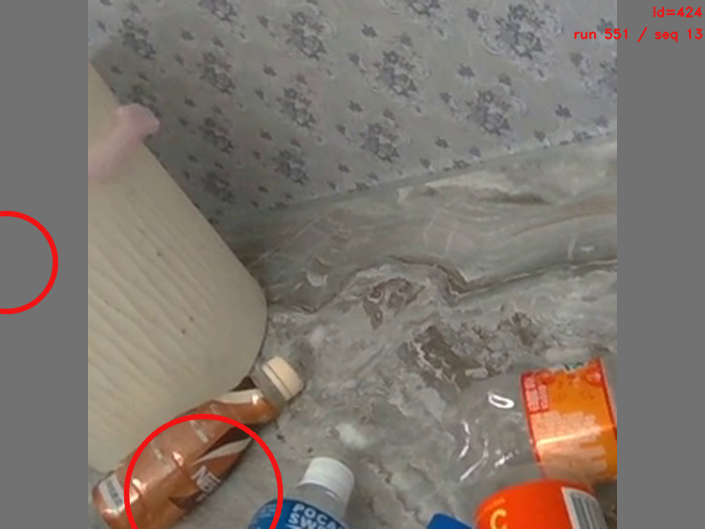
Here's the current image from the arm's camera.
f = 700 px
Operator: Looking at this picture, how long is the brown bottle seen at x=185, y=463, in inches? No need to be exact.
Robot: Approx. 6 in.
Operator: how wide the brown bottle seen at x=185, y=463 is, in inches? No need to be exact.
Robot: Approx. 2 in.
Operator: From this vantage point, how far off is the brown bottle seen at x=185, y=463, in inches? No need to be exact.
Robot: Approx. 19 in.
